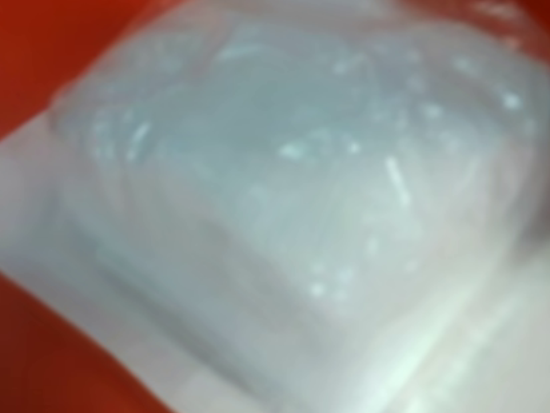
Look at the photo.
Q: How much distance separates the camera from the puffy white bandage at pixel <309, 229>?
A: ~8.4 centimeters
Q: Which of these two is further from the camera: point <171, 146>, point <11, 278>?
A: point <11, 278>
Q: Point <506, 7>: how much farther than point <143, 175>?
A: ~3.5 centimeters
Q: Depth to point <333, 332>, please.
A: ~8.7 centimeters
Q: How far away from the viewer does point <462, 215> sit?
A: ~9.0 centimeters
Q: In three-dimensional space, how far apart are point <143, 175> and the puffy white bandage at pixel <309, 229>?
A: ~2.0 centimeters
